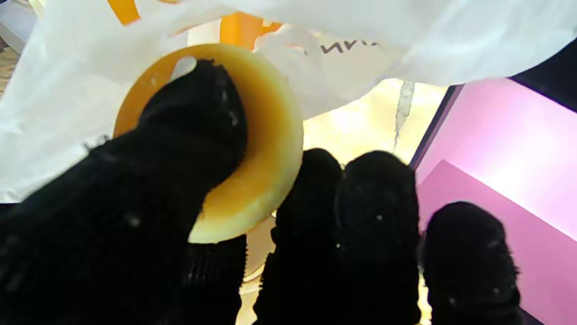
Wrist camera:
The range from the camera to the point at x=276, y=153 is 10.4 cm.
Of the point at x=552, y=211 and the donut at x=276, y=140, the shallower in depth is the donut at x=276, y=140.
The estimated distance from the point at x=89, y=278 to the point at x=552, y=211 is 25.8 cm.
The point at x=343, y=113 appears at a camera distance of 31.4 cm.
